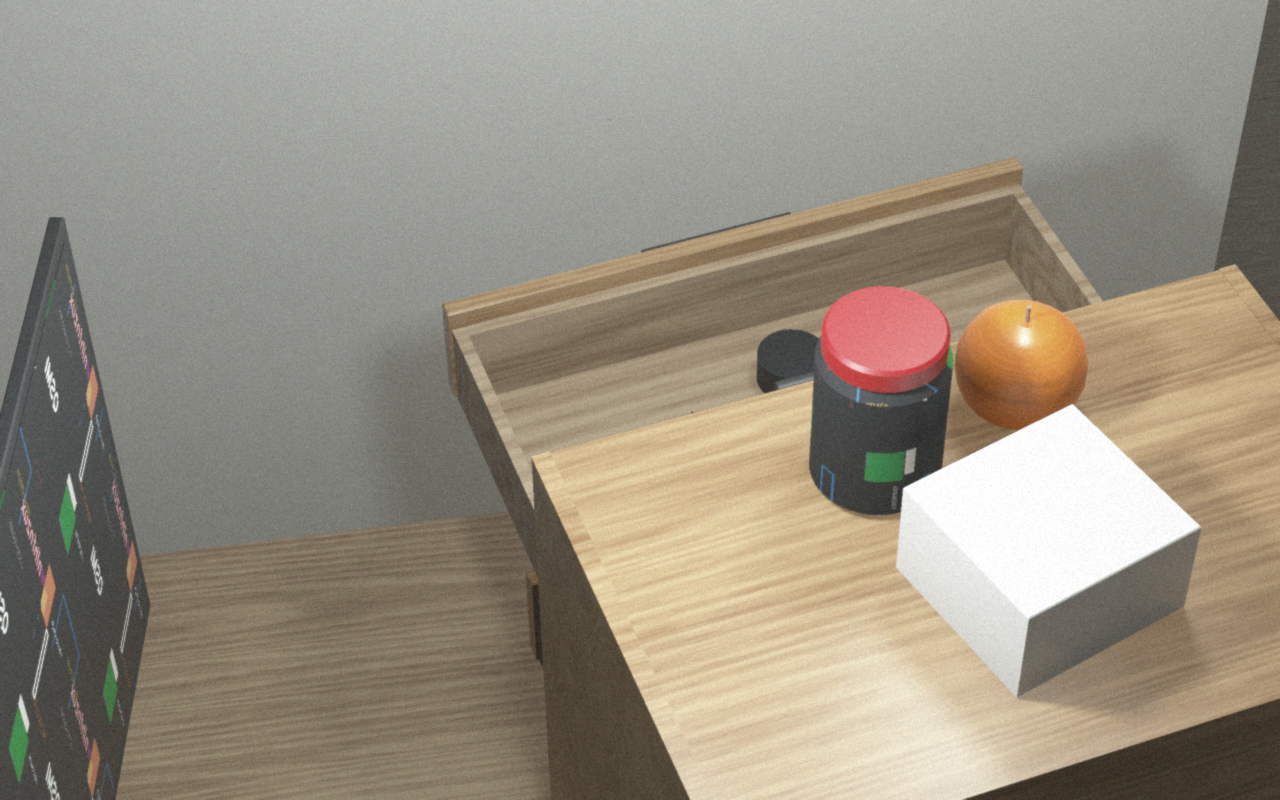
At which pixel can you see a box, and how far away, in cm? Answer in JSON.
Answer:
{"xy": [1046, 548], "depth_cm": 124.5}

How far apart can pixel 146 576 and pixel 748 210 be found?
0.57 metres

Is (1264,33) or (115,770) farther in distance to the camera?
(1264,33)

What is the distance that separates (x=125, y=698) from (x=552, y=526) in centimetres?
31.8

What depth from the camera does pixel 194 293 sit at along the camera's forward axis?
2031mm

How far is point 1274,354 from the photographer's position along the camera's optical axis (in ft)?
4.66

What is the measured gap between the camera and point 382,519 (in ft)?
7.38

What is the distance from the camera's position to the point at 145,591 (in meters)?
1.58

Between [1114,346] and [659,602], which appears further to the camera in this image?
[1114,346]

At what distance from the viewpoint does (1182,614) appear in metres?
1.29

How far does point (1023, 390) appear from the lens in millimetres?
1339

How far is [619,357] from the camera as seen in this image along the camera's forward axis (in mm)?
1653

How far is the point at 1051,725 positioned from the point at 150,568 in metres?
0.75

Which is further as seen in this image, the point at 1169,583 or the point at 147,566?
the point at 147,566

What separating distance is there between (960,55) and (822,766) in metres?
0.88

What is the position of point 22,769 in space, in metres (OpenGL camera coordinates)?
(-0.302, -0.181, -1.285)

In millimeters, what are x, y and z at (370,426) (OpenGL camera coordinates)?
(-222, -22, -2165)

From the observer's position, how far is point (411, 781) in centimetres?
165.7
